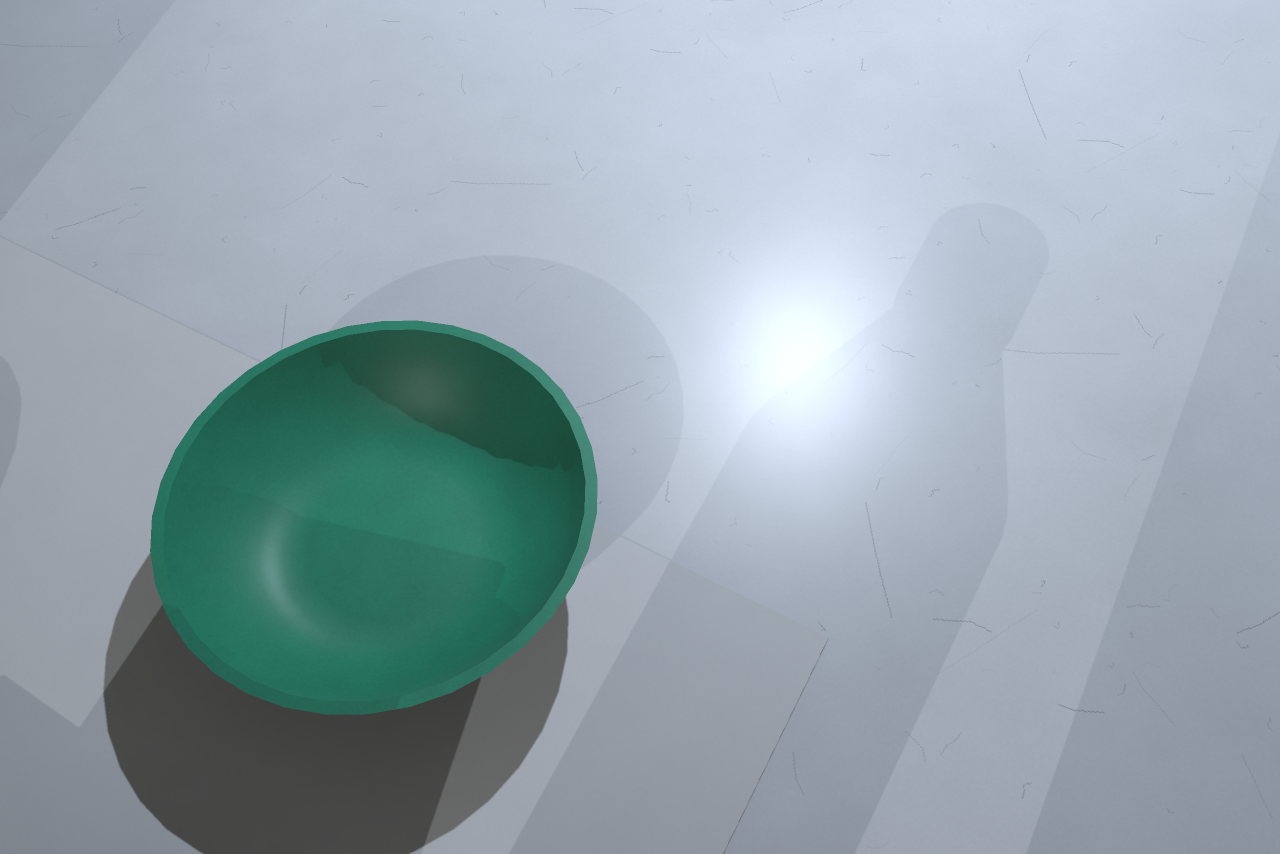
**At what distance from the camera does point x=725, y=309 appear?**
around 34.9 cm

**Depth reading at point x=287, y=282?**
around 35.8 cm

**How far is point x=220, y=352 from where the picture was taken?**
around 34.4 cm

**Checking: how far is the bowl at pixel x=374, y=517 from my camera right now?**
around 31.0 cm

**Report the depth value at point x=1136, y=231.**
around 36.2 cm

